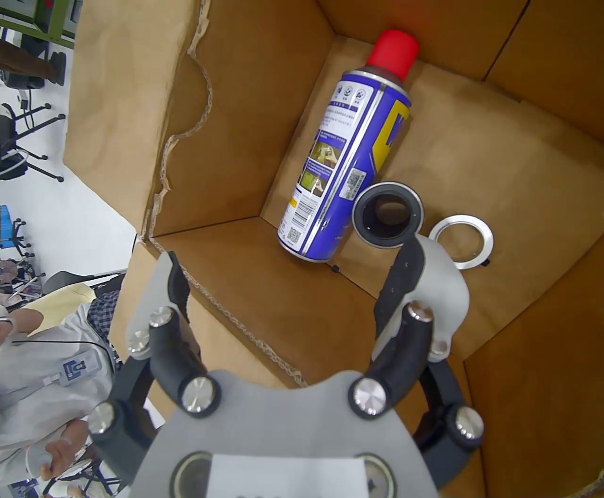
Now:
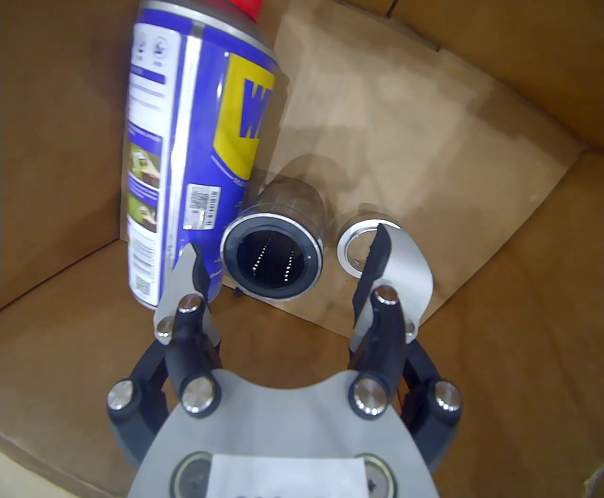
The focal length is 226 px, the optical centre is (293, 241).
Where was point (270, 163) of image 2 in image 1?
[389, 166]
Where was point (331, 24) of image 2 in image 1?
[445, 85]
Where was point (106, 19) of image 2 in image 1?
[308, 75]
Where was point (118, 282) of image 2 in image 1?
[262, 236]
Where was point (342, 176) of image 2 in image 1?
[440, 182]
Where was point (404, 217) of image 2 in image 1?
[489, 219]
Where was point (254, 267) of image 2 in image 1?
[373, 221]
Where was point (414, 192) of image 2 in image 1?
[498, 200]
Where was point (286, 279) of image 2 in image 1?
[395, 231]
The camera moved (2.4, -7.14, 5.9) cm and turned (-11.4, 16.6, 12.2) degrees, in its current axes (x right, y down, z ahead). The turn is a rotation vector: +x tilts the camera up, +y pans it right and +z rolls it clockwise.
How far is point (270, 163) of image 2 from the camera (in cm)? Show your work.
Same point in image 1: (389, 166)
Lens distortion: small
Corrected for the turn = (389, 166) rotated by (11.4, -16.6, -12.2) degrees = (301, 106)
Disparity in y = 106 - 163 = -57 px
Pixels from centre = 106 - 241 = -135 px
Depth = (focal length · move down - pixels from centre · move ahead) / disparity = (226 · (-7.14) - (-135) · 5.9) / (-57) = (-1613.64 - (-796.5)) / (-57) = -817.14 / (-57) = 14.3 cm
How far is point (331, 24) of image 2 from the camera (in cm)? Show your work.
Same point in image 1: (445, 85)
Lens distortion: too large to triangulate
Estimated depth ≈ 11.3 cm
